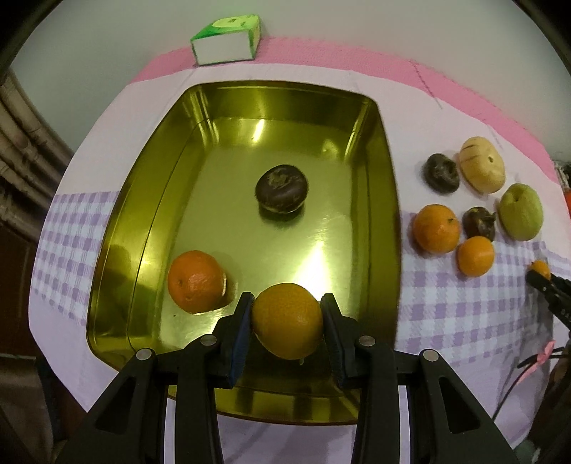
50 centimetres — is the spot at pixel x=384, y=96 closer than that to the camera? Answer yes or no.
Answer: yes
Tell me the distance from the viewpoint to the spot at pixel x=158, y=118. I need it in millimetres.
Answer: 207 millimetres
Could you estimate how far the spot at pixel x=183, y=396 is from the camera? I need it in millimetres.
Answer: 48 millimetres
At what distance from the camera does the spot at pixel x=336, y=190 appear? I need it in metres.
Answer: 0.173 metres
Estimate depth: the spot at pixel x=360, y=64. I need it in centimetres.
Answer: 26.2 centimetres
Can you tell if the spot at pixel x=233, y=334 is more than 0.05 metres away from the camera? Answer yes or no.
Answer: yes
